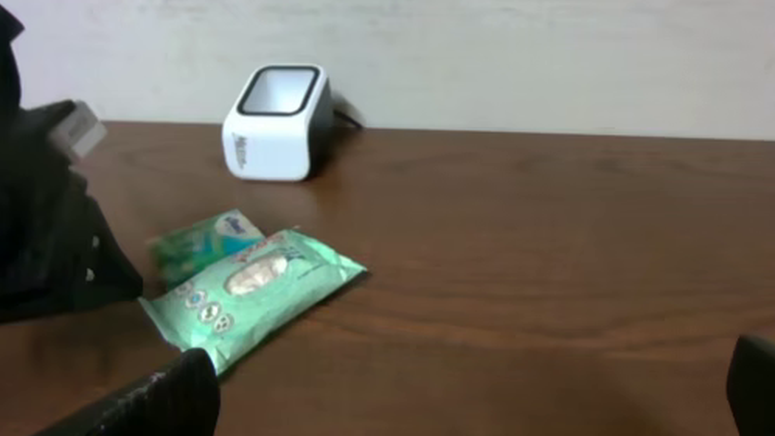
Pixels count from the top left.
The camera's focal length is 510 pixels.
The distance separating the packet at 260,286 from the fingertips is 27 centimetres.
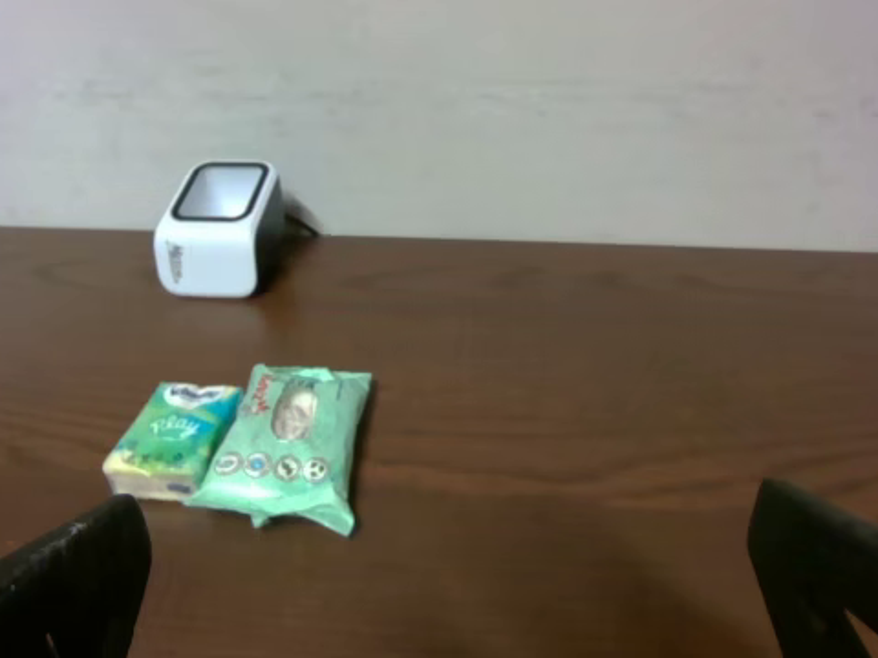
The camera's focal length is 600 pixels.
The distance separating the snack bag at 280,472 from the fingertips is 22 centimetres.
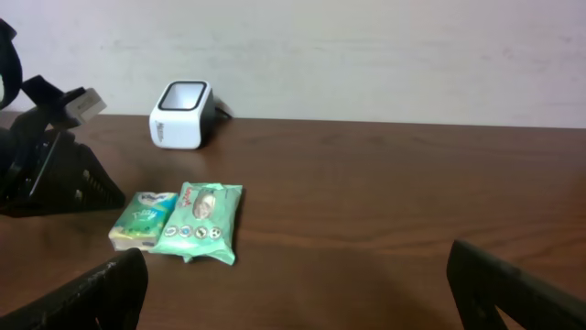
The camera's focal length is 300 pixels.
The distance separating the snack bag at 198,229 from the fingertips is 23 centimetres.
